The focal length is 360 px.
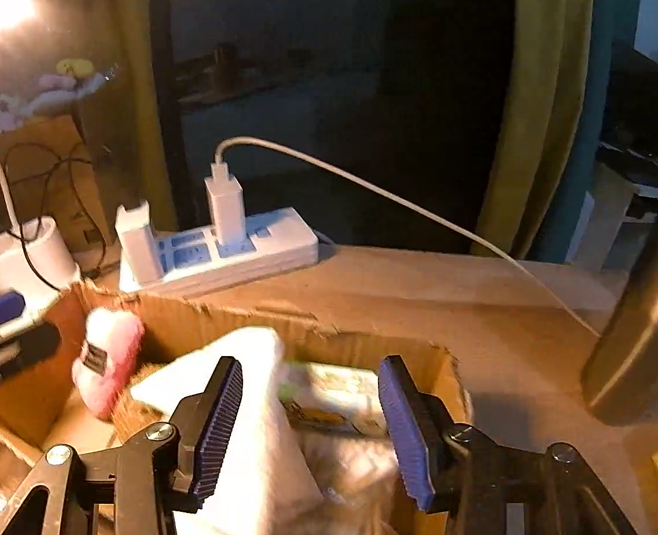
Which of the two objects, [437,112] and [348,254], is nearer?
[348,254]

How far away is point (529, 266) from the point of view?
35.0 centimetres

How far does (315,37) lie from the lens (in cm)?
54.2

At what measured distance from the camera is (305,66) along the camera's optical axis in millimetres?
569

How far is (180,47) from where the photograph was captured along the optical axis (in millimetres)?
471

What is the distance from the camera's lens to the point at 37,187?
0.260m

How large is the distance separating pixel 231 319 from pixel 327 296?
0.126 meters

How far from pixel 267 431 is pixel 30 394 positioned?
6.97 inches

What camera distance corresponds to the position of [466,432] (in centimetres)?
7.8

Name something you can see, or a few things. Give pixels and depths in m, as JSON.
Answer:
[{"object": "cloth", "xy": [252, 448], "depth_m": 0.124}]

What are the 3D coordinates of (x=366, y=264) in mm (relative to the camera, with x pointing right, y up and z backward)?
(37, 3, -349)

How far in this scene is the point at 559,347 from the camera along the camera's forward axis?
260 millimetres

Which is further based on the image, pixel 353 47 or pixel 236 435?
pixel 353 47

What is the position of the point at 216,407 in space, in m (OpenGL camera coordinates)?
(-0.030, -0.037, -0.087)

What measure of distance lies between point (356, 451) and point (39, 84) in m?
0.454

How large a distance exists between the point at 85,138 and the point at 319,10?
0.466 m

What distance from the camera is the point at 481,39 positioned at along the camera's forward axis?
573mm

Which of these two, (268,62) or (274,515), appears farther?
(268,62)
